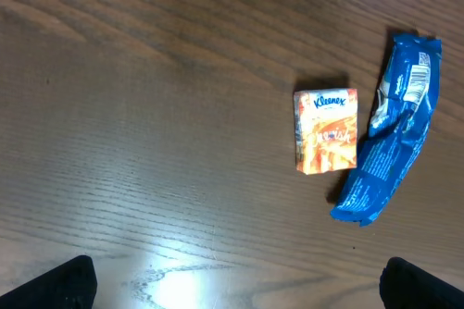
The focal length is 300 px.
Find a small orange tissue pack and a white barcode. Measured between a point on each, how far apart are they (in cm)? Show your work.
Small orange tissue pack: at (325, 107), depth ≈ 26.1 cm
White barcode: at (420, 70), depth ≈ 26.8 cm
Offset across the image ≈ 9.6 cm
Depth offset = 26.8 - 26.1 = 0.7 cm
Distance = √(offset across the image² + depth offset²) = √(9.6² + 0.7²) = 9.6 cm
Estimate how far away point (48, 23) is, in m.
0.231
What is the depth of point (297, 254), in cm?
32.3
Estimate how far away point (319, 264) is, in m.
0.332
